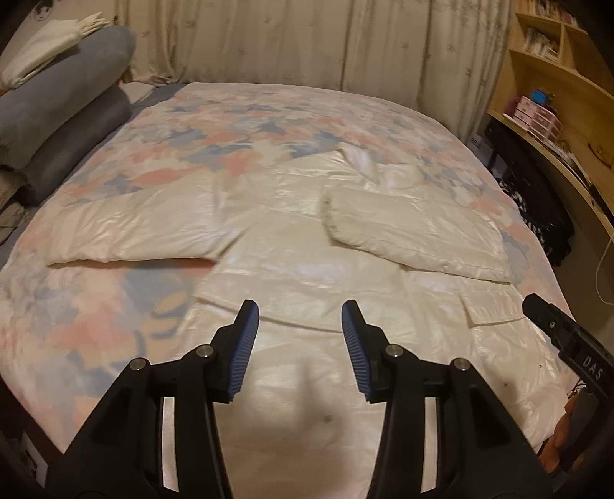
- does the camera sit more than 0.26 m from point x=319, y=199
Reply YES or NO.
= YES
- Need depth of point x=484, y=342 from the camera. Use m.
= 0.284
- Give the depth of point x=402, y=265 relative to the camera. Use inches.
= 14.5
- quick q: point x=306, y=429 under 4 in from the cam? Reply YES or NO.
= NO
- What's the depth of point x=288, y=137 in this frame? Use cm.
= 69.2
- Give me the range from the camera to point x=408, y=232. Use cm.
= 39.5
